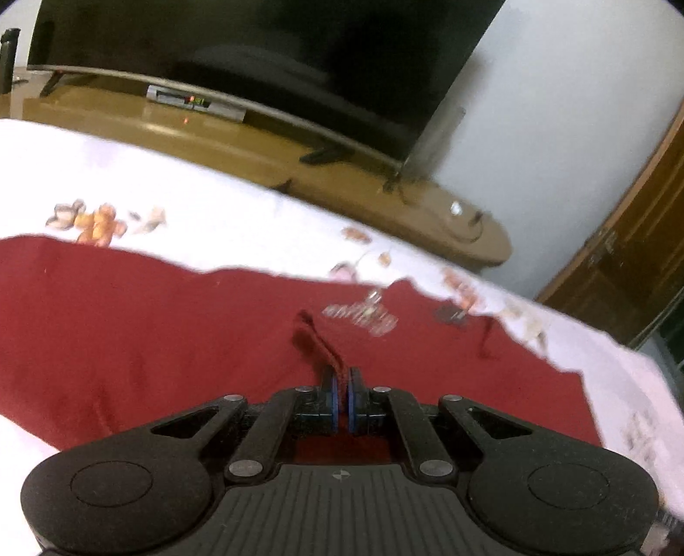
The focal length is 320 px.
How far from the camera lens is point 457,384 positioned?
0.23m

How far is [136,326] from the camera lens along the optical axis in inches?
5.90

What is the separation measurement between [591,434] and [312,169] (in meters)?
0.66

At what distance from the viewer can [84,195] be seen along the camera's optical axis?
20.2 cm

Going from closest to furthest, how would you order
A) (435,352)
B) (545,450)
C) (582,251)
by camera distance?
(545,450), (435,352), (582,251)

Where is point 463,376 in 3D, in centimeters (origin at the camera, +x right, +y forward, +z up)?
(10.0, 24.6, -8.0)

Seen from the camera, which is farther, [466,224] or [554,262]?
[554,262]

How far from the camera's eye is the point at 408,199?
30.43 inches

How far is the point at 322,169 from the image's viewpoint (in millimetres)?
670

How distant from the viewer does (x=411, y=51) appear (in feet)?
1.86

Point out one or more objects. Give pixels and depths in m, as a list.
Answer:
- white flowered bedsheet (211, 214): 0.261 m
- wooden TV stand (254, 157): 0.596 m
- red garment (146, 327): 0.153 m
- large dark television (254, 53): 0.566 m

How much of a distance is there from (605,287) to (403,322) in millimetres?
1466

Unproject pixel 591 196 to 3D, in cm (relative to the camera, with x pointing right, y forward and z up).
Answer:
(101.4, 101.2, 35.0)

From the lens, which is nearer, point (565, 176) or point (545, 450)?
point (545, 450)

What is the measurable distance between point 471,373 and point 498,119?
951 mm

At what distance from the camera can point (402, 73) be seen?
1.969ft

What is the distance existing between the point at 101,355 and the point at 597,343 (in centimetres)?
73.0

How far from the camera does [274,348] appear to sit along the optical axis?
186 mm
